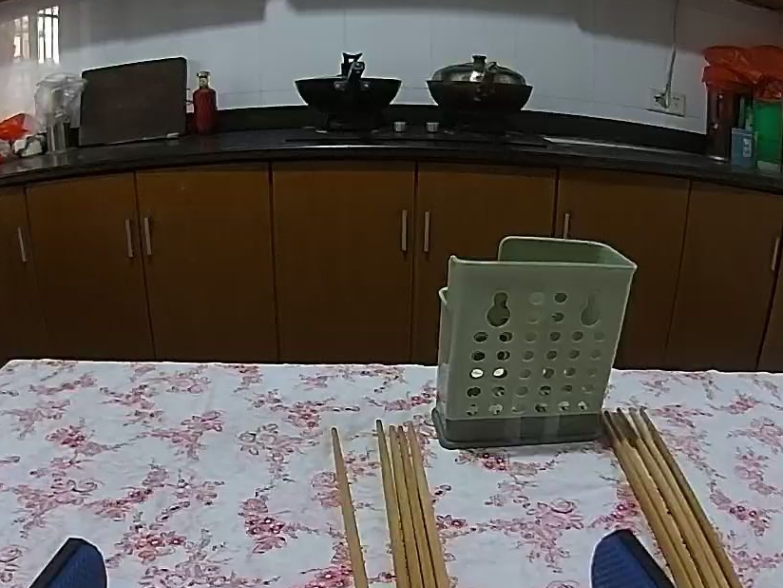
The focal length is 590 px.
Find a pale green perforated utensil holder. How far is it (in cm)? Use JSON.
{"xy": [533, 346], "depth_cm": 38.7}
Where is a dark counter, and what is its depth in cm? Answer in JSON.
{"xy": [353, 145], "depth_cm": 141.8}
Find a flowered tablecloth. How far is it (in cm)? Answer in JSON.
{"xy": [181, 516], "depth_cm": 35.0}
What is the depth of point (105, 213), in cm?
149.5
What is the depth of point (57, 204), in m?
1.48
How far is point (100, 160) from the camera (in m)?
1.45
